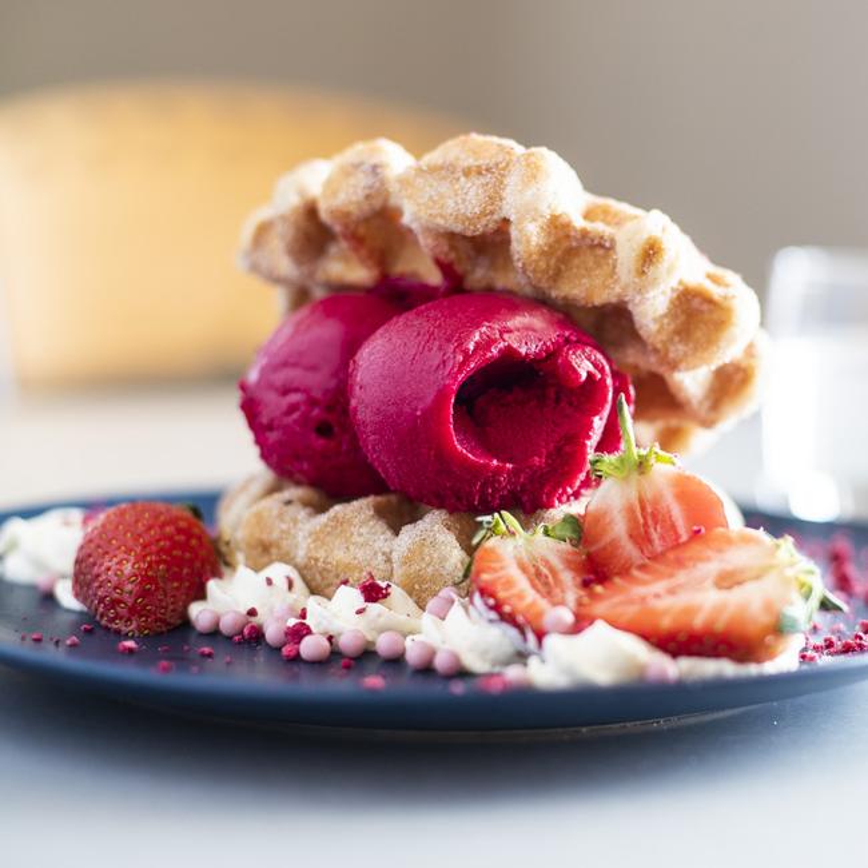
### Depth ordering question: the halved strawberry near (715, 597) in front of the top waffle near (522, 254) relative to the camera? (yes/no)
Yes

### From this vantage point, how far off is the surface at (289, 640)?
39.8 centimeters

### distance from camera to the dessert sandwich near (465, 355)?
41.4 centimeters

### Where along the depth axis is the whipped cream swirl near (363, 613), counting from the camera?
40.2 centimeters

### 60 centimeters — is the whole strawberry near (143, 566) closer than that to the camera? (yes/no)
Yes

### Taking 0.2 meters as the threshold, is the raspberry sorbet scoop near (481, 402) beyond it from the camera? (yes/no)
Yes

